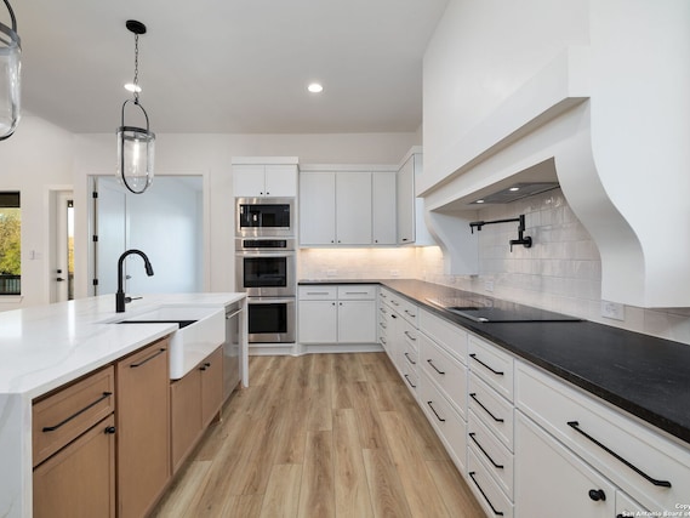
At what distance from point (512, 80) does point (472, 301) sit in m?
1.44

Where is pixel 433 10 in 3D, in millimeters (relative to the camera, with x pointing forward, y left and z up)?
(2247, -616, 1735)

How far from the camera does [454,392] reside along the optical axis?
69.7 inches

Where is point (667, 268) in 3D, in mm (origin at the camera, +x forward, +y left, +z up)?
(1067, -1052, -32)

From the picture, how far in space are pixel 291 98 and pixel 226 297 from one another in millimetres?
2264

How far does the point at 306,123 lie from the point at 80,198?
3289 mm

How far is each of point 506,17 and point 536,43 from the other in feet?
1.11

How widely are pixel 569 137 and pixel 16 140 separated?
6.85 meters

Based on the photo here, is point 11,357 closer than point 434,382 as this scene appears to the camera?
Yes

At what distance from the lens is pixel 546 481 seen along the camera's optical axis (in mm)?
1027

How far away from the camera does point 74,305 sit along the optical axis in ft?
6.89

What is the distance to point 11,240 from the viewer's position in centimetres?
494

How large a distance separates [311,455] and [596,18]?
2.42 meters

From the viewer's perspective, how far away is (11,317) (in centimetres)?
166

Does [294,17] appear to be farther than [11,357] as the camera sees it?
Yes

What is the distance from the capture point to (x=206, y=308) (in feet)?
7.43

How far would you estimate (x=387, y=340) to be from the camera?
3.62 metres

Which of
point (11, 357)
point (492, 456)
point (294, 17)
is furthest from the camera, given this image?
point (294, 17)

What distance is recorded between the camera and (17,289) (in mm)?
4953

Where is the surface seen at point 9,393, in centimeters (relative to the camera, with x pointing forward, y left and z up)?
(75, 81, -33)

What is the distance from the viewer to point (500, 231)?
94.4 inches

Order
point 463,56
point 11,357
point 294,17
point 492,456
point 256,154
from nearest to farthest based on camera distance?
1. point 11,357
2. point 492,456
3. point 463,56
4. point 294,17
5. point 256,154

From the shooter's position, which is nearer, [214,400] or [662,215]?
[662,215]
